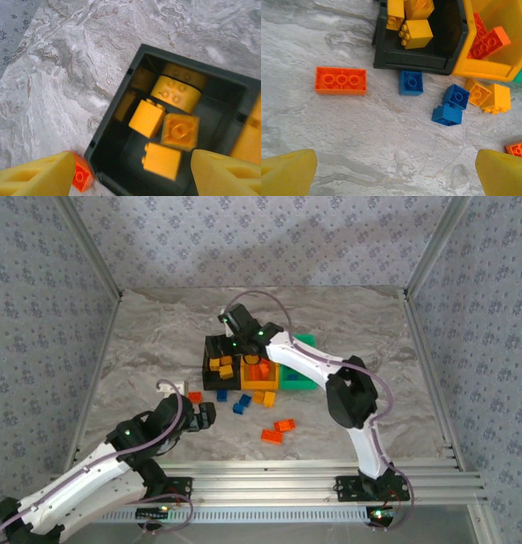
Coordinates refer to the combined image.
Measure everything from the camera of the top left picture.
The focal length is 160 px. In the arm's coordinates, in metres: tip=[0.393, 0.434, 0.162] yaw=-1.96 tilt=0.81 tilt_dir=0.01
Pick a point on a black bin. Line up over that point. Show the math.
Black bin: pixel (122, 151)
Where the gripper would land: (166, 151)
Offset right in the picture ≈ -0.072 m
Offset up in the picture ≈ -0.001 m
Picture right, in the arm's axes = (cos(yaw), sin(yaw)) = (cos(-1.96), sin(-1.96)) = (-0.379, -0.925)
Picture up, in the arm's axes = (-sin(yaw), cos(yaw)) = (0.925, -0.379)
Move = offset right × picture right + offset up × picture up = -0.072 × (-0.379, -0.925) + (-0.001) × (0.925, -0.379) = (0.026, 0.067) m
Target = tip + move = (0.393, 0.434) + (0.026, 0.067) = (0.419, 0.501) m
Length of the move = √(0.026² + 0.067²) = 0.072 m
Lined up already (within 0.02 m)? 0.072 ≥ 0.02, so no
